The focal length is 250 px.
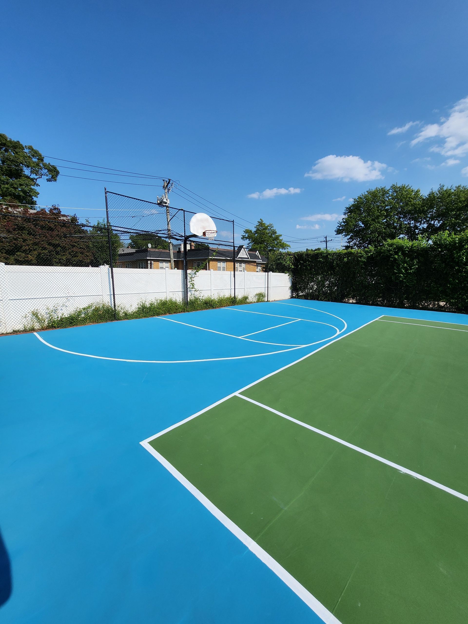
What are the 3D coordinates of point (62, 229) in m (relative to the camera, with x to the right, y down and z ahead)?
(-10.29, -4.98, 15.28)

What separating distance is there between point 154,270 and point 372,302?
1334 centimetres

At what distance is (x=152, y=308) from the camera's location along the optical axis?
11586mm

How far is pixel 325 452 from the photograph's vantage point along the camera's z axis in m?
2.86

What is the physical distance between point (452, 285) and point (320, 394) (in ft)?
44.3

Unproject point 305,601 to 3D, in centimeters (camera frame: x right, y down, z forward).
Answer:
(44, 176, 155)

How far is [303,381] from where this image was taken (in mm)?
4691

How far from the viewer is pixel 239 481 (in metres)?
2.45

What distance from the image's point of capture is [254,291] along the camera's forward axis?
644 inches

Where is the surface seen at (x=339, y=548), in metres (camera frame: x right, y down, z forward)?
(0.77, 1.73, 1.87)

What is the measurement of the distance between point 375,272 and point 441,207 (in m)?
16.5

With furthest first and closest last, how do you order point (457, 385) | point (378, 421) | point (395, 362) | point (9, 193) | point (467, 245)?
point (9, 193)
point (467, 245)
point (395, 362)
point (457, 385)
point (378, 421)

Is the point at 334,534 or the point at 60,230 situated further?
the point at 60,230

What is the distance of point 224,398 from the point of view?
13.3 feet

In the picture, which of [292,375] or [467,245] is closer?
[292,375]

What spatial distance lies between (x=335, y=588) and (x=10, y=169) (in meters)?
27.6

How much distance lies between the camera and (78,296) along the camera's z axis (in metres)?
9.55

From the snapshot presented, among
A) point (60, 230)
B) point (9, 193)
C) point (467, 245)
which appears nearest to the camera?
point (467, 245)

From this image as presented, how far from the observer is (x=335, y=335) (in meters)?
8.23

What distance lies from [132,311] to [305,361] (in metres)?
8.10

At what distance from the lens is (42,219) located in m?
8.55

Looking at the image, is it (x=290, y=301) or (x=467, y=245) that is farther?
(x=290, y=301)

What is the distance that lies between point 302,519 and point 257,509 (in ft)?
1.22
